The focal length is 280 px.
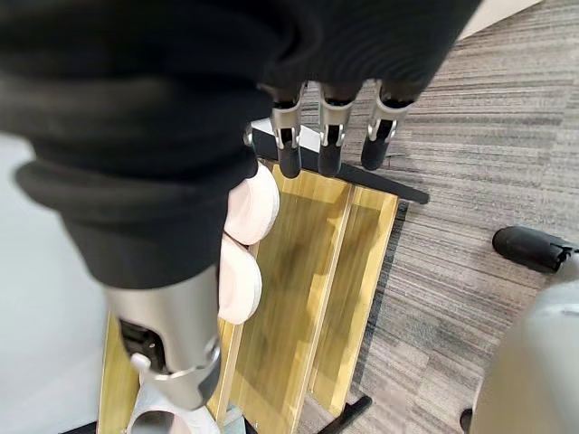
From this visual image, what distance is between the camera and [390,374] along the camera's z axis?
66.1 centimetres

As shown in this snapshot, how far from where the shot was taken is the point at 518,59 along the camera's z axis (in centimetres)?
51.2

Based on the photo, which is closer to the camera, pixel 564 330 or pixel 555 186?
pixel 564 330

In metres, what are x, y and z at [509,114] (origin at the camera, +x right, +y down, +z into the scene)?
(0.430, -0.216, 0.521)

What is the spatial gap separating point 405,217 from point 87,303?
640 mm

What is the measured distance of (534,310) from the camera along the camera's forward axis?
0.169 m

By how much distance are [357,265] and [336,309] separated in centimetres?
11.6

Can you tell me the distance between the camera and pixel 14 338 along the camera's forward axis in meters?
0.382

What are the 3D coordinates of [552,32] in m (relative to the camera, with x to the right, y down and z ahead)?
(0.480, -0.348, 0.477)

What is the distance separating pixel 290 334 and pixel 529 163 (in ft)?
1.718

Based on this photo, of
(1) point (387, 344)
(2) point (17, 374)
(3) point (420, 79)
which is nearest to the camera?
(3) point (420, 79)

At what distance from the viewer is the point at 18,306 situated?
1.235ft

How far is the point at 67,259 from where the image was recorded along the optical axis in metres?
0.401

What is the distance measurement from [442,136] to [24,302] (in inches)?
30.82

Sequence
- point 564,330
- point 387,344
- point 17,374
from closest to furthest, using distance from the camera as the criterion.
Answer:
point 564,330
point 17,374
point 387,344

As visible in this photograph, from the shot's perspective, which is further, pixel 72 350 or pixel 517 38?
pixel 517 38

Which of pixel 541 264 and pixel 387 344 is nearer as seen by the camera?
pixel 541 264

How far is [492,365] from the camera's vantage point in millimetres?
151

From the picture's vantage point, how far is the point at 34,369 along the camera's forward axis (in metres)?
0.409

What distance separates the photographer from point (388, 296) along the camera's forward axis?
670mm

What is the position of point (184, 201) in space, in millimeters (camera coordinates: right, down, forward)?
(-16, -5, 49)

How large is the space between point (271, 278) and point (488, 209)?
0.434 m
